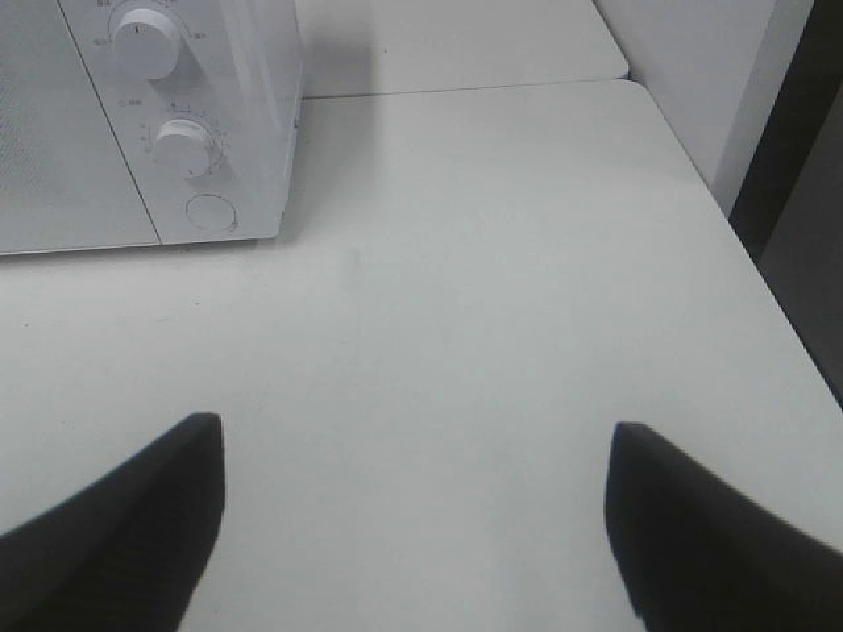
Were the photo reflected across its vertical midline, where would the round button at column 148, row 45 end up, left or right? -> Right
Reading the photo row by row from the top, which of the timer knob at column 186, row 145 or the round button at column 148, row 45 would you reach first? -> The round button
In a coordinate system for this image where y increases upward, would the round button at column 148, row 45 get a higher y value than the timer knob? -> Yes
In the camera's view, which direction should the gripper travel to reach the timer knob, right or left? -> Left
